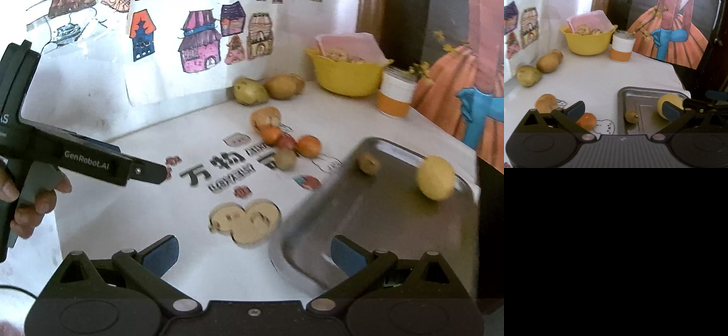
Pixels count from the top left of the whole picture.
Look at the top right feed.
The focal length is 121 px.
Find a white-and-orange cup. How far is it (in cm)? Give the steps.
Location: (622, 48)
Endpoints: (611, 43), (632, 49)
Size in pixels = sqrt((632 - 611)^2 + (49 - 43)^2) = 22 px
Physical size ≈ 7.7 cm
Depth = focal length * physical size / size in pixels = 121 * 7.7 / 22 = 42.4 cm
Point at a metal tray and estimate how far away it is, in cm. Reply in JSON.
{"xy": [647, 91], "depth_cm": 30.6}
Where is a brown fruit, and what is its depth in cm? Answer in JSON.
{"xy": [546, 103], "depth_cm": 17.3}
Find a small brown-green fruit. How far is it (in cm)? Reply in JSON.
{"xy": [631, 117], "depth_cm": 21.3}
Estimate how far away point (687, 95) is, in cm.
32.4
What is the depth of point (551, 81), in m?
0.275
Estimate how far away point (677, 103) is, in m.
0.227
